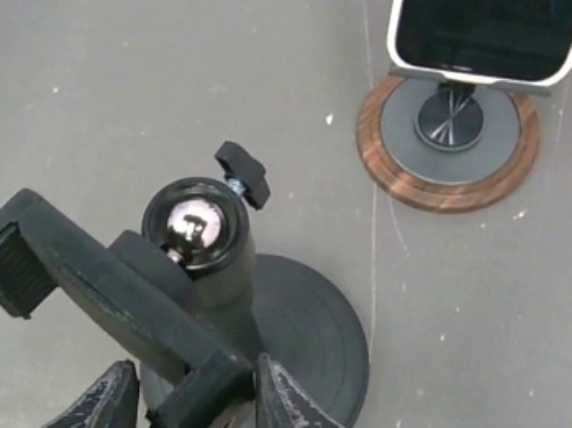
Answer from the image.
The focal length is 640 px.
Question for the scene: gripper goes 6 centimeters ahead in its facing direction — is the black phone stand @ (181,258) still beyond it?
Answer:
no
